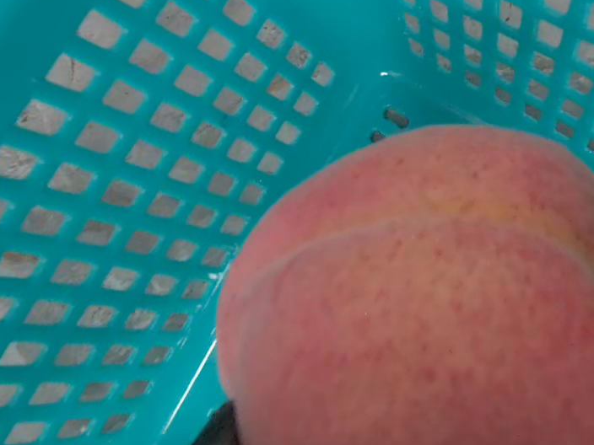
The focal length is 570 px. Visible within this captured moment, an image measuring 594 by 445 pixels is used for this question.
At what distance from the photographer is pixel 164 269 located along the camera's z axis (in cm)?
18.0

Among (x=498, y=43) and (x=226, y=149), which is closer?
(x=498, y=43)

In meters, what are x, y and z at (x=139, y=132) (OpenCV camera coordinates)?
(-0.036, -0.022, 0.152)

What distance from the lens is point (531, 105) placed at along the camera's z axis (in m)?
0.152

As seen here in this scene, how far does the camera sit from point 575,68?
12.1 centimetres

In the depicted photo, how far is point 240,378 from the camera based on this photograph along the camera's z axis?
0.318 feet

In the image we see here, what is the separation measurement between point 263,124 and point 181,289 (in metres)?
0.052

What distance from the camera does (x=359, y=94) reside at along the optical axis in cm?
19.2

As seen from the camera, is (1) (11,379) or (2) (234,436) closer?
(2) (234,436)

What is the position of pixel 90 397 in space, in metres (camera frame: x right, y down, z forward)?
(-0.055, 0.045, 0.195)

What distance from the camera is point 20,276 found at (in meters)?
0.155

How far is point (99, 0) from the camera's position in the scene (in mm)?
129

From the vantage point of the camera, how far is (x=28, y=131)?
136mm

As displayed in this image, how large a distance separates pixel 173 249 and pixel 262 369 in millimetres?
100

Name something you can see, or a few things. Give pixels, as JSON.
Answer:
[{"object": "peach", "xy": [439, 383]}]

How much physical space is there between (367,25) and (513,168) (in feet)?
0.314

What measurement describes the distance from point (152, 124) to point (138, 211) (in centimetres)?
2.2

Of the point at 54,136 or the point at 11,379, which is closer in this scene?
the point at 54,136
